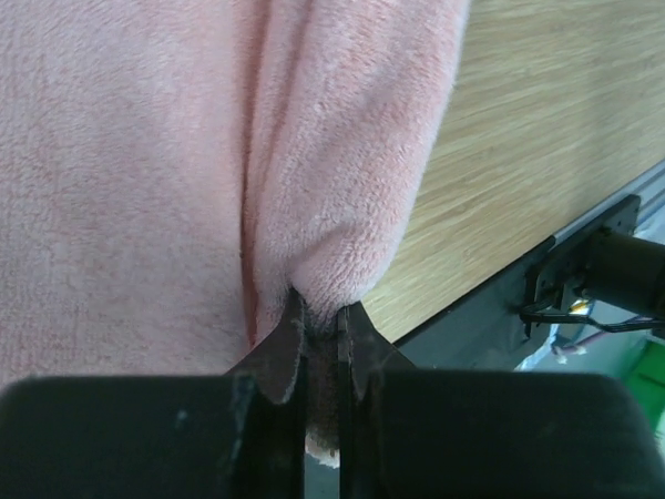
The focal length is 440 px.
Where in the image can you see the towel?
[349,144]

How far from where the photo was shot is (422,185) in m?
0.229

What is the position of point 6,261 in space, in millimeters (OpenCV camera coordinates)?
(-83, 3, 111)

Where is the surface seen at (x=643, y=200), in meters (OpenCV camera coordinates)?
(0.336, -0.053, 0.460)

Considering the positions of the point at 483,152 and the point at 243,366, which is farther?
the point at 483,152

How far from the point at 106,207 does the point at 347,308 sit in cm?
7.3

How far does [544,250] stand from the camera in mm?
343

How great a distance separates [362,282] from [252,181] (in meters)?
0.052

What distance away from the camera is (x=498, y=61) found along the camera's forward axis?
237 mm

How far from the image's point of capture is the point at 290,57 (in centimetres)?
13.8

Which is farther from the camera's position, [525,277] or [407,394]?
[525,277]

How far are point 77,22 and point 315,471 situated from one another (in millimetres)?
226

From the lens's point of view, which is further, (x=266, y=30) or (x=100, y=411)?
(x=266, y=30)

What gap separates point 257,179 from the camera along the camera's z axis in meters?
0.146

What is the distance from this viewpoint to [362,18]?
0.420ft

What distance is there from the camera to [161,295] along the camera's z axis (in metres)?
0.136

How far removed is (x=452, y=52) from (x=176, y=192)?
0.096m

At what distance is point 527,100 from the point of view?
0.267 m
